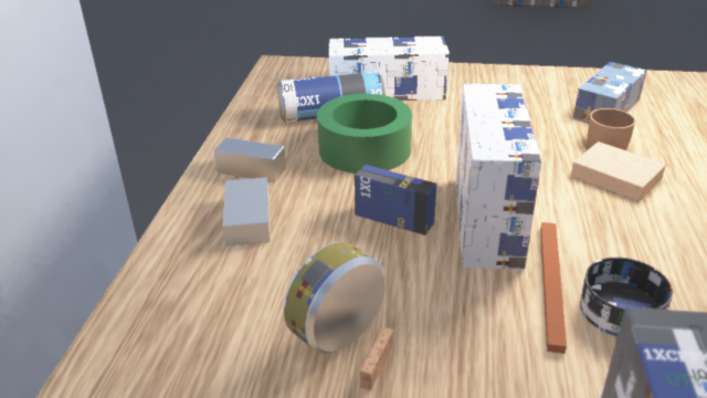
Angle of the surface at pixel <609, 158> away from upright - 90°
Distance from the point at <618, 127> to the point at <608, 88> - 9 cm
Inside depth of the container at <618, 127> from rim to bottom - 3 cm
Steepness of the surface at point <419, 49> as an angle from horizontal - 2°
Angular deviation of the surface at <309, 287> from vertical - 47°
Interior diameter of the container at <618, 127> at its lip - 5 cm
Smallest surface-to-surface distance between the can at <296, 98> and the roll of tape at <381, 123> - 2 cm
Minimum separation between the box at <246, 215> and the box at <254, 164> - 3 cm
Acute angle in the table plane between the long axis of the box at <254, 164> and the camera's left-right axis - 18°
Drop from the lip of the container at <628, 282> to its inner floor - 3 cm
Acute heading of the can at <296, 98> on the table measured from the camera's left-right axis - 11°
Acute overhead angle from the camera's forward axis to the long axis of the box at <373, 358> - 23°
